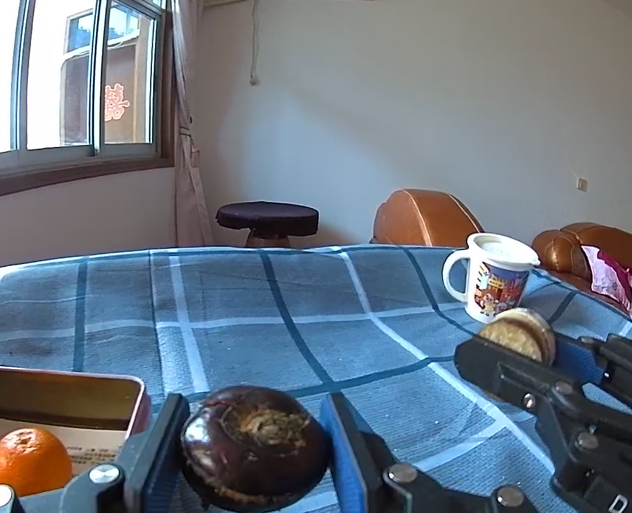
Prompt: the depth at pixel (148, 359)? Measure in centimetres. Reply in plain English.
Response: In camera coordinates, pixel (148, 359) has a depth of 27.8 centimetres.

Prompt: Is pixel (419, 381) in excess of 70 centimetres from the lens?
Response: Nope.

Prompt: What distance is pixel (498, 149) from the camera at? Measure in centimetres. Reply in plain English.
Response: From where the picture was taken, pixel (498, 149) is about 230.1 centimetres away.

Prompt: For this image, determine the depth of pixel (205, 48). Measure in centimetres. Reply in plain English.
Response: From the lens, pixel (205, 48) is about 228.1 centimetres away.

